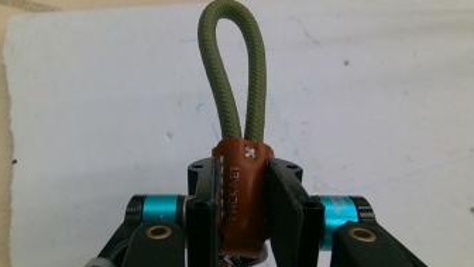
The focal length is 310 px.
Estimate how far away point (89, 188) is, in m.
0.190
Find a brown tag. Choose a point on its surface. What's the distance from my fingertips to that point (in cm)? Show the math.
Where the fingertips would meet: at (239, 189), depth ≈ 11.4 cm
Brown tag: at (243, 154), depth ≈ 11.2 cm
Ahead = object depth − fingertip depth = 11.2 − 11.4 = -0.2 cm
Right of the fingertips ≈ 0.1 cm
Down from the fingertips ≈ -1.3 cm
Straight-line distance = √(ahead² + right² + down²) = √((-0.2)² + 0.1² + (-1.3)²) = 1.3 cm
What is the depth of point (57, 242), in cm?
17.3
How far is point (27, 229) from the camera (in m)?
0.173
